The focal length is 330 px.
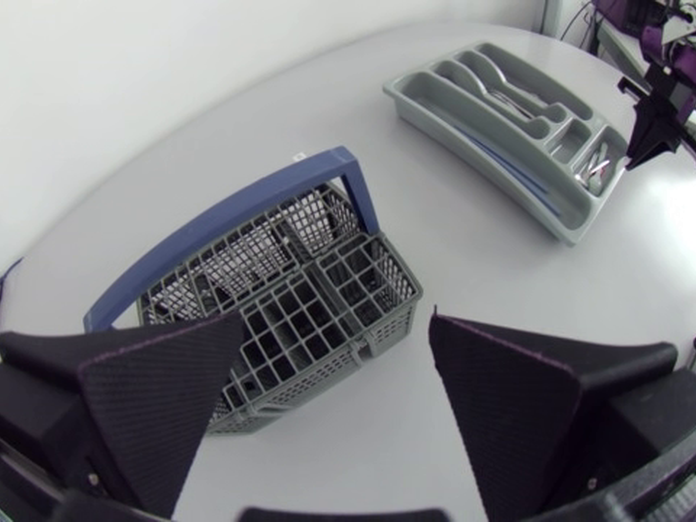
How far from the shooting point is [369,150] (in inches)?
18.36

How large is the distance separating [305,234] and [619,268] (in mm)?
406

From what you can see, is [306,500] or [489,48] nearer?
[306,500]

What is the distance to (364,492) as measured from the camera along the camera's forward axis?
0.270 m

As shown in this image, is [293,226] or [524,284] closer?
[293,226]

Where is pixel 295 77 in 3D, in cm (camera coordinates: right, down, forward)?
(-10.8, -37.3, 59.1)

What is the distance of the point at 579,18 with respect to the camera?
808 millimetres

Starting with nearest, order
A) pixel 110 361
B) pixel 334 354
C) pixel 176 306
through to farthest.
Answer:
1. pixel 110 361
2. pixel 334 354
3. pixel 176 306

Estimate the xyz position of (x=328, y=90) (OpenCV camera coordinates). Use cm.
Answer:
(-3.6, -31.5, 55.1)

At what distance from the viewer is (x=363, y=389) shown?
320 millimetres

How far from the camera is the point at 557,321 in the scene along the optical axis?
318 millimetres

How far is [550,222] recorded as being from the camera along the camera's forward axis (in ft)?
1.106

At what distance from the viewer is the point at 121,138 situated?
20.22 inches

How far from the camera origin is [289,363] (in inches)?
8.94

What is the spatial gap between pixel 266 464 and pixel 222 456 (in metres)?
0.052

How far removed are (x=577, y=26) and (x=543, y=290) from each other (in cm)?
132.6

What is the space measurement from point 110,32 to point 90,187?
337 millimetres

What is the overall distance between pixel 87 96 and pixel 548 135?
77.7 centimetres

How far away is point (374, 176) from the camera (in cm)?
44.1

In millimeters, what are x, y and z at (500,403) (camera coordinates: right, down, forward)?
(34, 33, 63)

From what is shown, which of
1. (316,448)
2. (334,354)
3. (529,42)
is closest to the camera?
(334,354)

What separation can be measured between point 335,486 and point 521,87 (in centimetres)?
67.9

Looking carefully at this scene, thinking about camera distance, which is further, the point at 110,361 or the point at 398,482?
the point at 398,482
